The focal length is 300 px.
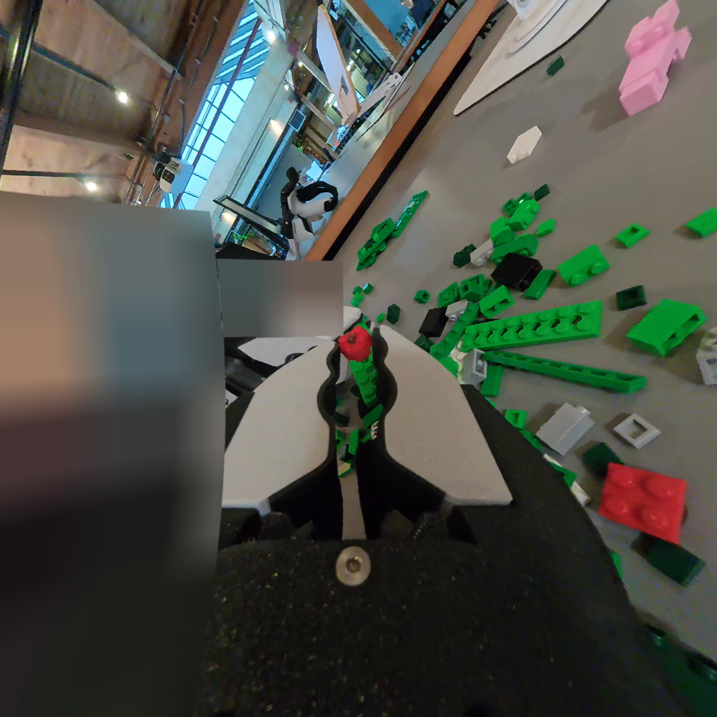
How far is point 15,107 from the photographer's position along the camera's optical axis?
2468mm

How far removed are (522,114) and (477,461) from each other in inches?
13.03

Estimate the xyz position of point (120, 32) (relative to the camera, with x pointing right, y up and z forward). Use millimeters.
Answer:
(-2771, 3792, 3501)

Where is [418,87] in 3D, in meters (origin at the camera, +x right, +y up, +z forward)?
(0.108, 0.486, 0.540)

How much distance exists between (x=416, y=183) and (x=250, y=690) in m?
0.494

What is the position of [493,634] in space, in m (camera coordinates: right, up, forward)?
(0.019, -0.039, 0.043)

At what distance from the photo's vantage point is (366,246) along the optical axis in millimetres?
409

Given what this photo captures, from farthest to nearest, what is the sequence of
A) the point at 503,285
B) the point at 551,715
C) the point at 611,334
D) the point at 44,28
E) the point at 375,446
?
1. the point at 44,28
2. the point at 375,446
3. the point at 503,285
4. the point at 611,334
5. the point at 551,715

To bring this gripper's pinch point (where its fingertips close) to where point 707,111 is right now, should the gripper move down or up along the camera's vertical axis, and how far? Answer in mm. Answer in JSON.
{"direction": "up", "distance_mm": 97}

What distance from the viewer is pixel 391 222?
0.399 metres

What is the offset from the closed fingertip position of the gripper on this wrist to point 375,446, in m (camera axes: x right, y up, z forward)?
(0.012, -0.068, 0.056)

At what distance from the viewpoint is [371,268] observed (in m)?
0.405

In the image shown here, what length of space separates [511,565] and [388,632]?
0.023 metres

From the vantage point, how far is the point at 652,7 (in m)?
0.193

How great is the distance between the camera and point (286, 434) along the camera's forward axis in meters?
0.078

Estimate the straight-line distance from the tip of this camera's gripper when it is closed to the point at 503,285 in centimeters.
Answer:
9.0

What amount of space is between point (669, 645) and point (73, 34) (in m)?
5.319

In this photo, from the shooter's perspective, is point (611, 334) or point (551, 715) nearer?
point (551, 715)

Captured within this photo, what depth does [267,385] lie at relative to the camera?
0.096 m

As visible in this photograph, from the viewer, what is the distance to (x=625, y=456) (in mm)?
95

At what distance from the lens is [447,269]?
0.793 ft

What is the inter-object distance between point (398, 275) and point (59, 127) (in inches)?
201.69

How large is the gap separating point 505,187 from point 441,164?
0.190 m

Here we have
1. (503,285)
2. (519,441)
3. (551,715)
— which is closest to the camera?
(551,715)

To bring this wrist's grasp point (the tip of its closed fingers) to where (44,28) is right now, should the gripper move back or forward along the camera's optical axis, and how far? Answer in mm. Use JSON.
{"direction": "forward", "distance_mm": 2607}

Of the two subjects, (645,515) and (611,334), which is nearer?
(645,515)

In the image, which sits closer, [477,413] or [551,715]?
[551,715]
